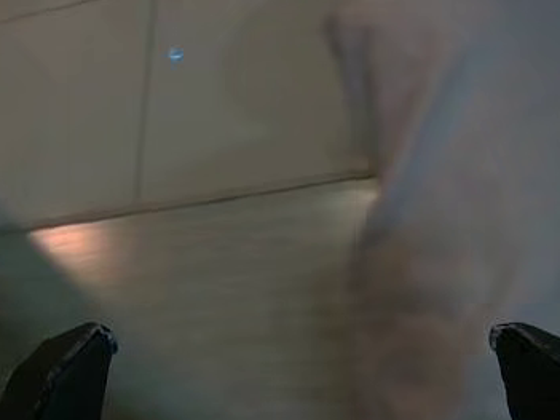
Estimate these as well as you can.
camera to the surface at (x=286, y=107) longer than camera to the surface at (x=532, y=79)? Yes or no?
yes
camera to the surface at (x=257, y=95) longer than camera to the surface at (x=385, y=155)? Yes or no?
yes
camera to the surface at (x=412, y=165) longer than camera to the surface at (x=283, y=5)? Yes or no?
no
What's the depth of the surface at (x=168, y=184) in this frame in centimetres? Roughly is fine. Digits only.
89
How far are the surface at (x=257, y=95) and the surface at (x=412, y=165) from each other in centimetres? Roughly is fine. Digits only.
64
